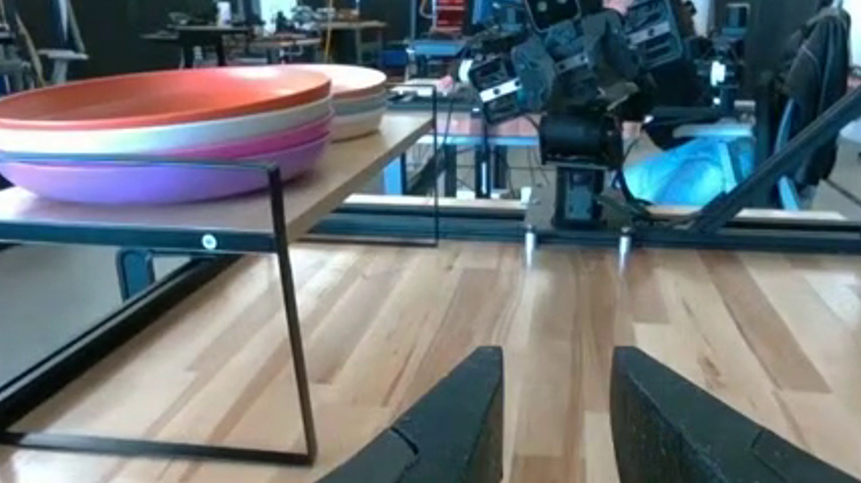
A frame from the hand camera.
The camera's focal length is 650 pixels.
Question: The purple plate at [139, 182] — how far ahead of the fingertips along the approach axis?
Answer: 22.8 centimetres

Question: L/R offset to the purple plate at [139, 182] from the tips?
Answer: 19.8 centimetres left

